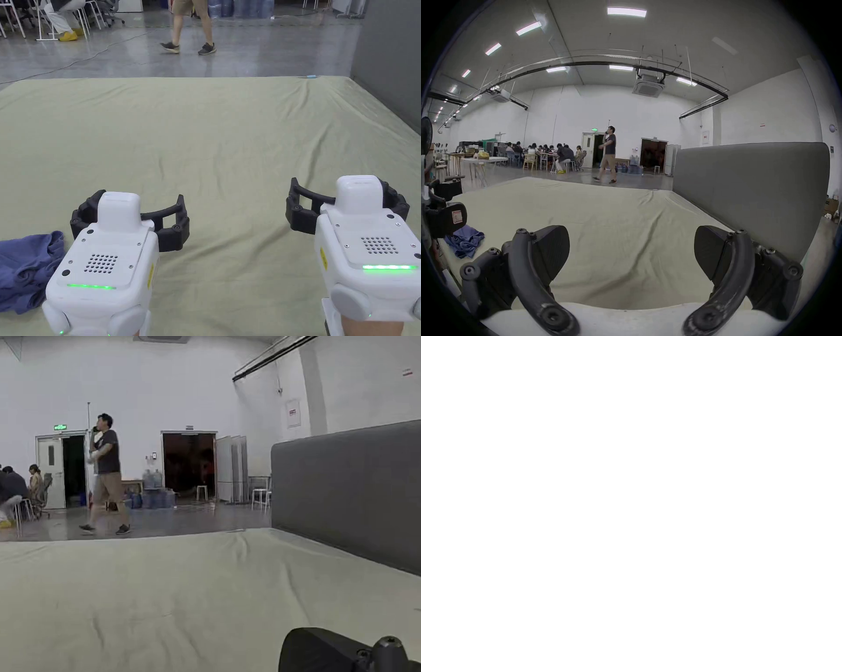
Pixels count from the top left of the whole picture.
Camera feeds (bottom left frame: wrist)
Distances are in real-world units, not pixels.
Prompt: Please give distance of point x=33, y=500 from point x=181, y=568.
Response: around 5.07 m

Prompt: Estimate the depth separation of point x=292, y=370 relative to point x=3, y=438.
Response: around 2.30 m

Prompt: Can you see whether point x=244, y=655 or point x=88, y=494 is farther from the camera?
Response: point x=88, y=494

Prompt: How far does the camera sit from point x=33, y=500?
Response: around 4.59 m

Prompt: What distance separates point x=78, y=525 from point x=292, y=370?
Response: around 7.64 m

Prompt: What distance separates point x=78, y=525 from the camera?
Response: around 4.27 m

Prompt: Tell me the distance from the viewpoint to point x=181, y=568.
Response: around 0.95 m

Prompt: What's the straight distance from point x=244, y=655 over to point x=3, y=438?
Response: around 7.65 m

